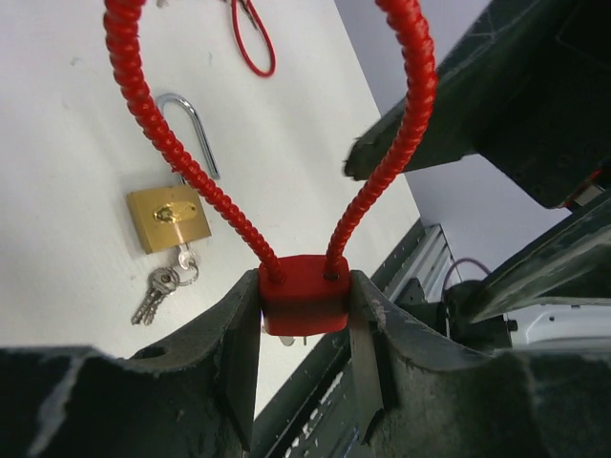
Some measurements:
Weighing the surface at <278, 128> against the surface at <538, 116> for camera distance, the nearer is the surface at <538, 116>.
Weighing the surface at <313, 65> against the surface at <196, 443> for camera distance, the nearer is the surface at <196, 443>.
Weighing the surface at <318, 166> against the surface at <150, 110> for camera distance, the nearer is the surface at <150, 110>.
